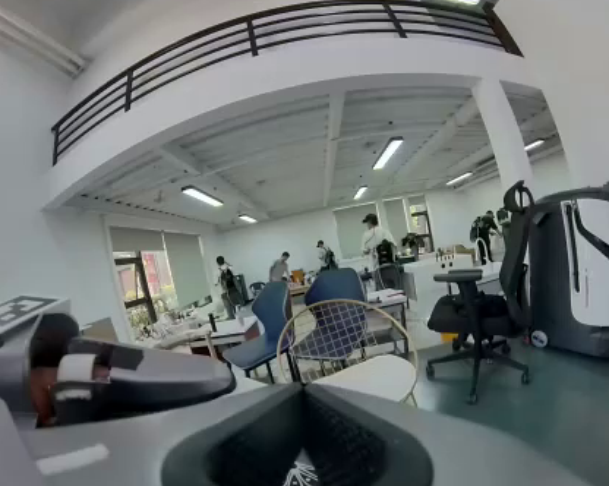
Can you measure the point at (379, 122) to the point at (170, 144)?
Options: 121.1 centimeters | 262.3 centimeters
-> 262.3 centimeters
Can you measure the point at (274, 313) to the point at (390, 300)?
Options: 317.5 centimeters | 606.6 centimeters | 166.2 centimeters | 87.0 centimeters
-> 87.0 centimeters
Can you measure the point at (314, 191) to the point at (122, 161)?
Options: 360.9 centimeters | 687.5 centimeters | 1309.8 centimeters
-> 360.9 centimeters
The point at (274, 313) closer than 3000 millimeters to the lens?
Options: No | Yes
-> Yes
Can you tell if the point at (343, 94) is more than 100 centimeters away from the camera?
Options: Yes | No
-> Yes
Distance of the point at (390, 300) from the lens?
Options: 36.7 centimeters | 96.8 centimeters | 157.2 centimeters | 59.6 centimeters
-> 157.2 centimeters
